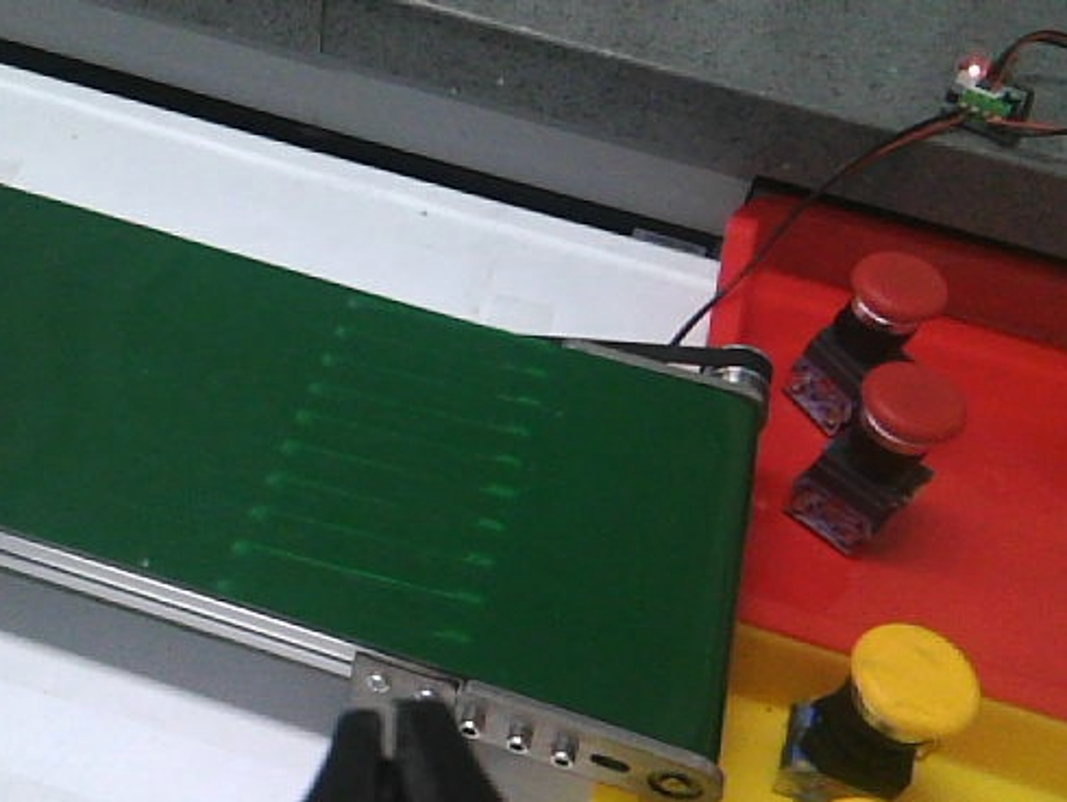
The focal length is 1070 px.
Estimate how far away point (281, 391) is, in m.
0.38
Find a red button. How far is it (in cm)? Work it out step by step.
Pixel: (902, 288)
Edges: (852, 288), (946, 288)
Size in pixels = 946 - 852 = 94 px
Physical size ~ 3.6 cm
Distance from the camera = focal length * physical size / size in pixels = 1070 * 3.6 / 94 = 41.0 cm
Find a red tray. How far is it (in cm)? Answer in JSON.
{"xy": [985, 561], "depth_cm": 44.7}
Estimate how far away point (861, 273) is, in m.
0.43
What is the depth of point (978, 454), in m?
0.48
